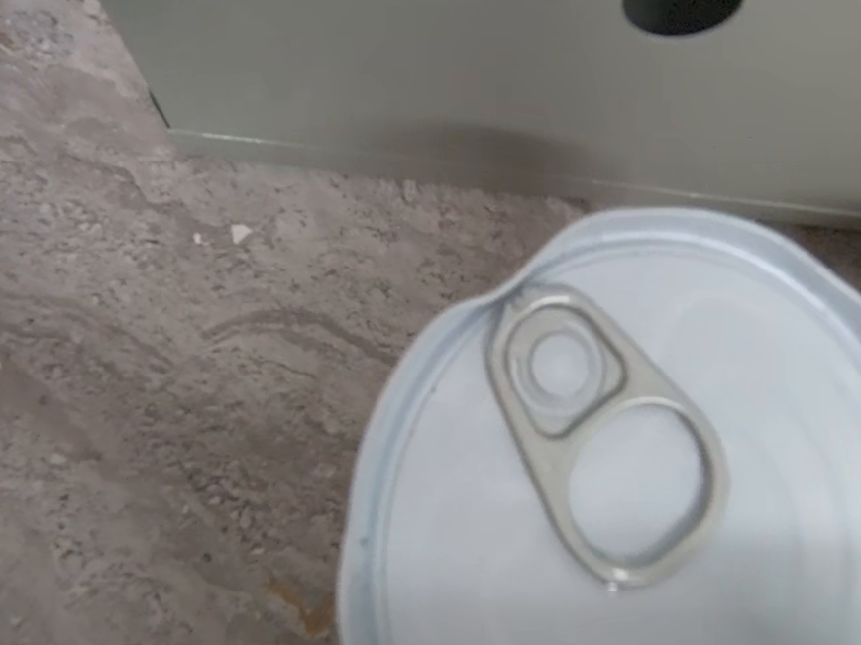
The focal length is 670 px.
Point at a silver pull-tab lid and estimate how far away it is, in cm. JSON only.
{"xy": [574, 373], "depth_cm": 7.5}
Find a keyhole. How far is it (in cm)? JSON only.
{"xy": [659, 5], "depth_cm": 9.7}
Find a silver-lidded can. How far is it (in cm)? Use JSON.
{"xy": [659, 558], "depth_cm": 7.4}
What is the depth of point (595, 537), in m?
0.073
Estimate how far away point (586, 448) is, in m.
0.074
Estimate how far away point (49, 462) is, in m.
0.117
